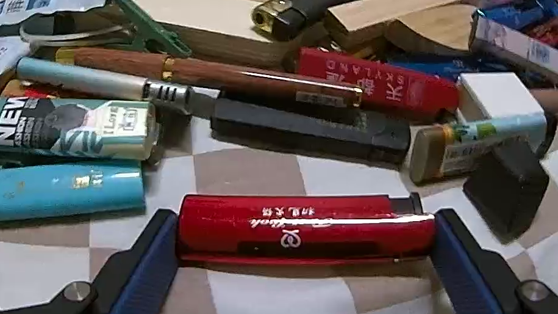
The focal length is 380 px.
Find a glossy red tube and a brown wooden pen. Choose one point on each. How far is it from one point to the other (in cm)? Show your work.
Glossy red tube: pixel (249, 230), depth ≈ 10.8 cm
Brown wooden pen: pixel (252, 81), depth ≈ 14.5 cm
Difference in the image plane ≈ 4.8 cm
Depth difference = 14.5 - 10.8 = 3.7 cm
Distance = √(difference in the image plane² + depth difference²) = √(4.8² + 3.7²) = 6.1 cm
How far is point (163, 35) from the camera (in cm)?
15.7
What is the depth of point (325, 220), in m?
0.109
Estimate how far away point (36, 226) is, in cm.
10.4
